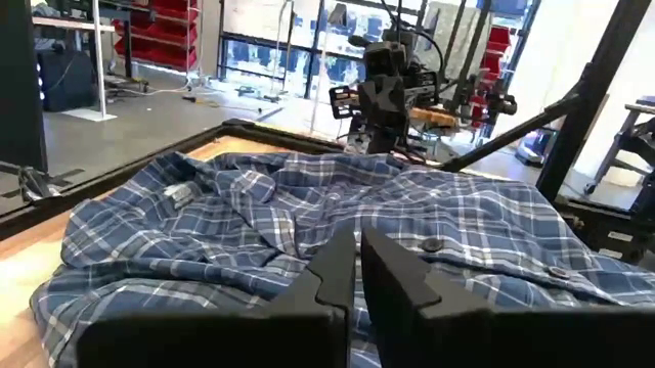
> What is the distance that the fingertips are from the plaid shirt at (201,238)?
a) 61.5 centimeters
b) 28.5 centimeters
b
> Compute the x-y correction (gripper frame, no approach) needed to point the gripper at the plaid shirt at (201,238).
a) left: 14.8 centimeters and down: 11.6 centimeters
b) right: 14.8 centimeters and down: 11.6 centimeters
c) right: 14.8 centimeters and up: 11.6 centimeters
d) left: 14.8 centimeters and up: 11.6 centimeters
a
